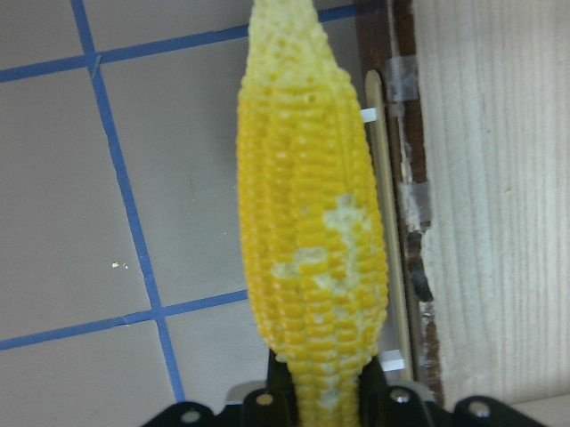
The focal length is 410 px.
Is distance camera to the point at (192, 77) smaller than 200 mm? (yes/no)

No

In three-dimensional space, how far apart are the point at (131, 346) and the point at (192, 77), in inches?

Approx. 10.5 in

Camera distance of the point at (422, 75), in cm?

Approx. 27.1 cm

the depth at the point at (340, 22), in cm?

Approx. 36.9 cm

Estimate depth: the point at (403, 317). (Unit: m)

Approx. 0.267 m

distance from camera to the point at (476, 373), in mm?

Approx. 318 mm

